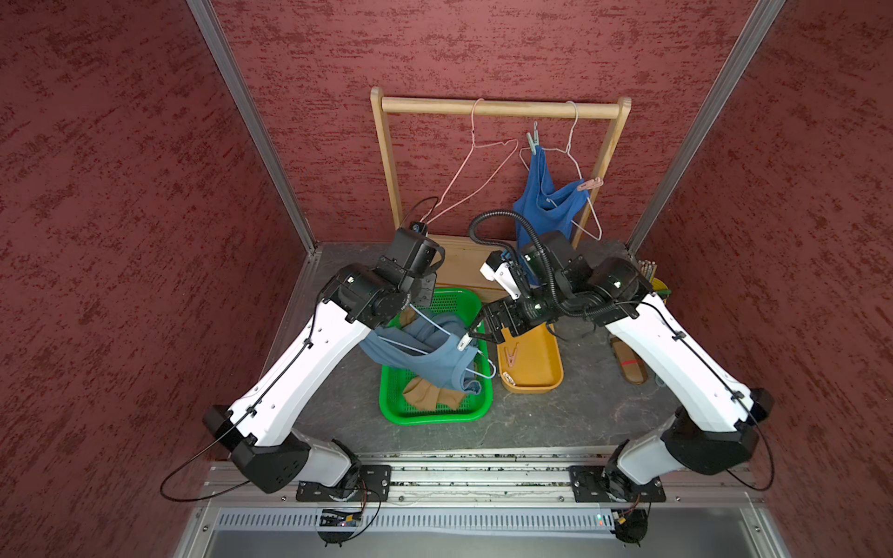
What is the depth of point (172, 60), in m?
0.663
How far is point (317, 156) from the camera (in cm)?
99.5
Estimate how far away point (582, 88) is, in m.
0.842
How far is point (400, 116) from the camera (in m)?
0.898
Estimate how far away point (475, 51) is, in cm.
77.8
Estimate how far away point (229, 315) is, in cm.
82.5
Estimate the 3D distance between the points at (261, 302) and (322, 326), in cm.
64.8
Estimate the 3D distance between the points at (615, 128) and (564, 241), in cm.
39.6
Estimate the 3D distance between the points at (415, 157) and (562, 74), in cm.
44.0
